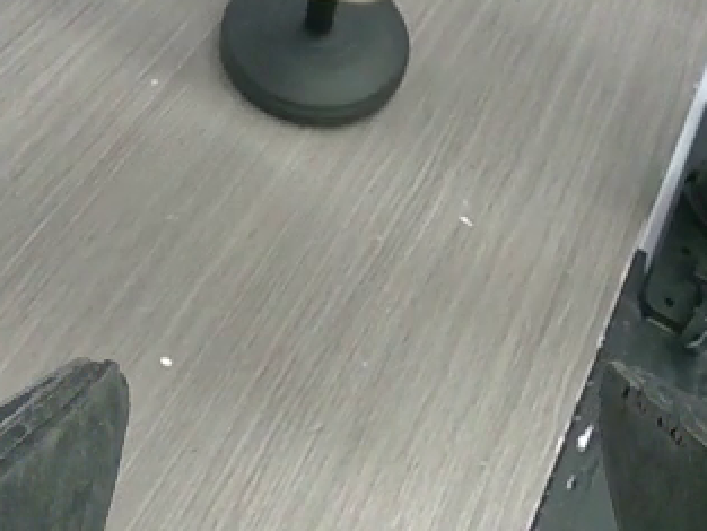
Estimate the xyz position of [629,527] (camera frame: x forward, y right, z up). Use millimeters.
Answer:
(130, 41, -39)

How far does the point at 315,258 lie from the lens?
469 mm

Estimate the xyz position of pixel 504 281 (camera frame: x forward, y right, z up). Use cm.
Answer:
(48.7, 8.4, -0.9)

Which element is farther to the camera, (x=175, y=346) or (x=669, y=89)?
(x=669, y=89)

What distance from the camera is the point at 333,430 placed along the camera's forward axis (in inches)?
16.66

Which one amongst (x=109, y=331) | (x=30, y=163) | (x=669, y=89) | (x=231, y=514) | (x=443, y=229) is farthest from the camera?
(x=669, y=89)

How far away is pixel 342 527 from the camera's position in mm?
400

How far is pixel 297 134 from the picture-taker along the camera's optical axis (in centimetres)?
50.9

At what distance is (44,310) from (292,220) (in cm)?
13.4

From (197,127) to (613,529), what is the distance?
0.304 meters

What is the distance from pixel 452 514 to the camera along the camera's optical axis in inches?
16.30

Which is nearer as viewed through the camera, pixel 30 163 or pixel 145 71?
pixel 30 163

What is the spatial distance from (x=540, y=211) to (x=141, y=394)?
25.0cm

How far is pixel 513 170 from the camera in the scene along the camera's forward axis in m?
0.529

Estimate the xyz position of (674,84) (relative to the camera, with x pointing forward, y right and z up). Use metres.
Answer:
(0.598, 0.219, 0.124)

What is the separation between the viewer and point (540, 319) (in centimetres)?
47.9

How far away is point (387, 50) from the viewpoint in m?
0.529

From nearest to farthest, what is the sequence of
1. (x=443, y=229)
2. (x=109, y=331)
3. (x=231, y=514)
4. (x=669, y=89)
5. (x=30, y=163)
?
(x=231, y=514) → (x=109, y=331) → (x=30, y=163) → (x=443, y=229) → (x=669, y=89)

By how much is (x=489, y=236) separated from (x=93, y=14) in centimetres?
26.4

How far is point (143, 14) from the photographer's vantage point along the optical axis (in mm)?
531

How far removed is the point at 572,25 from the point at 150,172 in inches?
12.35

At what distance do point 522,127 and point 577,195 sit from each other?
0.055 metres
